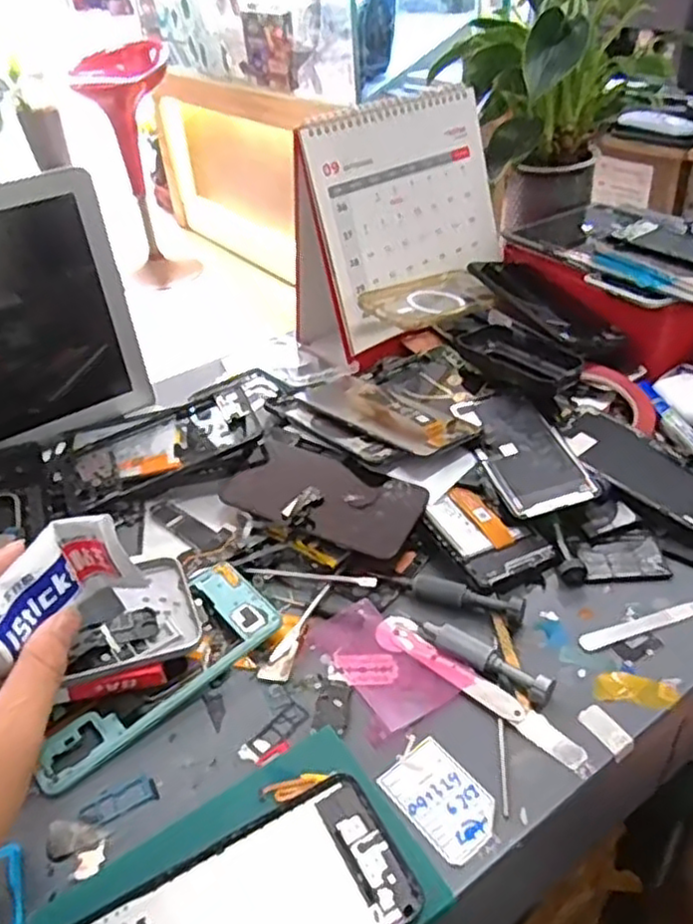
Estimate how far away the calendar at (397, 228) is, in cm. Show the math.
Edges: (387, 98), (387, 355)
Actual size ≈ 25.4 cm
Size in the image = 355 − 98 = 257 px
Focal length ≈ 710 px
Depth = focal length × actual size ÷ size in the image = 710 × 25.4 ÷ 257 = 70.2 cm
